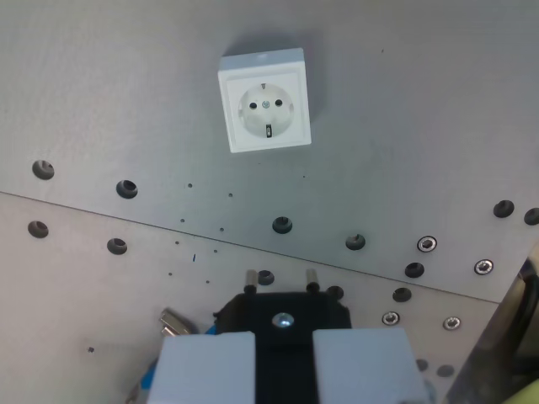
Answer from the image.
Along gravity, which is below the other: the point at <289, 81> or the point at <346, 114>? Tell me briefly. It's the point at <346, 114>.
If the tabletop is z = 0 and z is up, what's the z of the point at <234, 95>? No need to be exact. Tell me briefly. It's 51mm up.
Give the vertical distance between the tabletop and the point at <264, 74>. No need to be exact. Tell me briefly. It's 49mm up.
